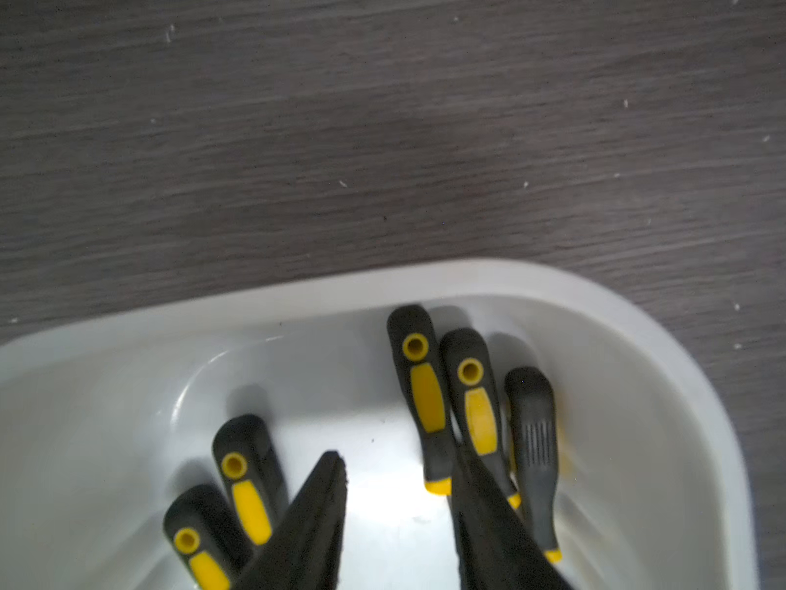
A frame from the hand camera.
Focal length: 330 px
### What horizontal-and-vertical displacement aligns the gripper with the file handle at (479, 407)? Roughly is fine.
Right 1 inch, up 0 inches.

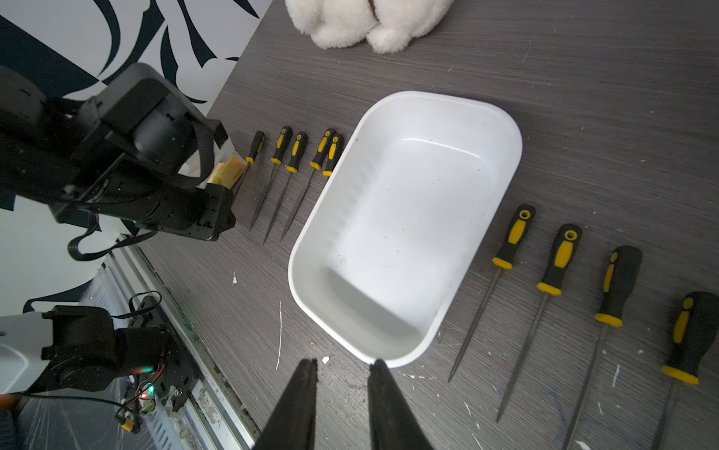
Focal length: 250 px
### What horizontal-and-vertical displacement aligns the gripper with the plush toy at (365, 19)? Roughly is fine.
Right 1 inch, up 7 inches.

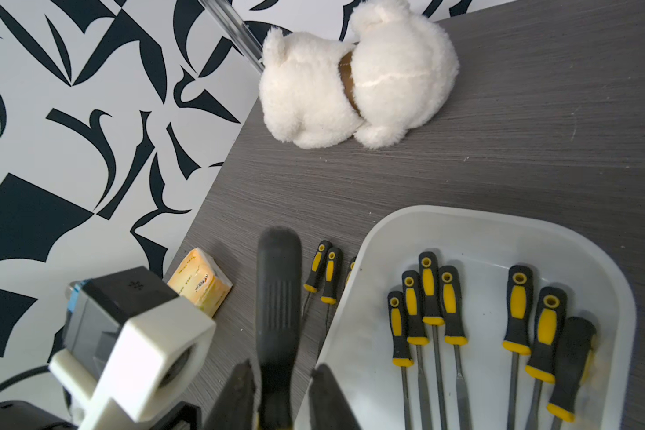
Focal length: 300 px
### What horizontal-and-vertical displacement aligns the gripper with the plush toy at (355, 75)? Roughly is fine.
Right 3 inches, up 3 inches.

